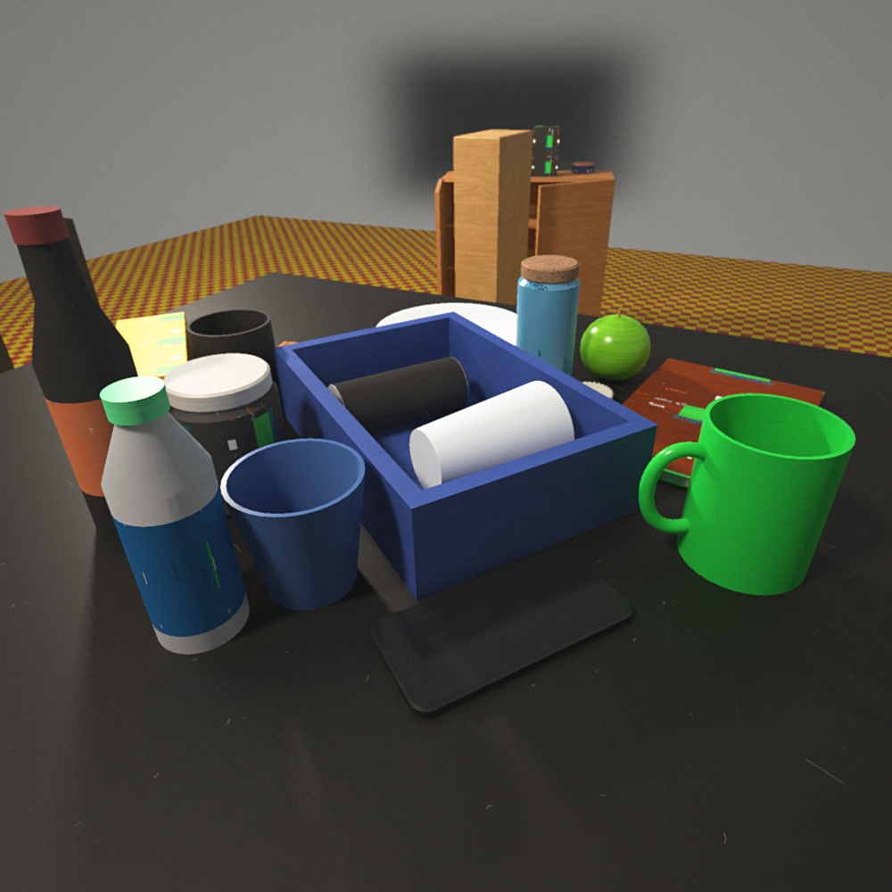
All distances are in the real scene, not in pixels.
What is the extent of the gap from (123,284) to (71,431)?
4375 millimetres

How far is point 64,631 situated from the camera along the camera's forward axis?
39.1 centimetres

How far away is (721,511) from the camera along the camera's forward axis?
0.391 m

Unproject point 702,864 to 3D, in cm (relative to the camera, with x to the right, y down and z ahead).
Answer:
(11.1, 18.2, 26.8)

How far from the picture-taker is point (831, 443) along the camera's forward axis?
1.300 feet

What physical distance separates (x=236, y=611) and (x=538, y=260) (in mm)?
443

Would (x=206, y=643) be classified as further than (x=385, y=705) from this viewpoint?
Yes

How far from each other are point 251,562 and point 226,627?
0.072 metres

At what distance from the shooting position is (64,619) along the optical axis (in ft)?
1.309

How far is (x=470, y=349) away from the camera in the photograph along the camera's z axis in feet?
2.091

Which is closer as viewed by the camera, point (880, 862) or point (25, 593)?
point (880, 862)

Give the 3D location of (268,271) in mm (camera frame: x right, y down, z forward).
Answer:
(-1270, -1244, 4411)

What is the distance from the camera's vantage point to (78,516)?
49.5 centimetres

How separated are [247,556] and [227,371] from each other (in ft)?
0.456

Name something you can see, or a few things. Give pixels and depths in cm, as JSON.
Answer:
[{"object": "cup", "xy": [491, 433], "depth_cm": 46.6}, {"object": "jar", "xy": [549, 309], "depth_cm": 61.6}]

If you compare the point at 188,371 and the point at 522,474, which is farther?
the point at 188,371

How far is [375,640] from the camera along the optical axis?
0.370 meters

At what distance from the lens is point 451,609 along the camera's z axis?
0.388 metres
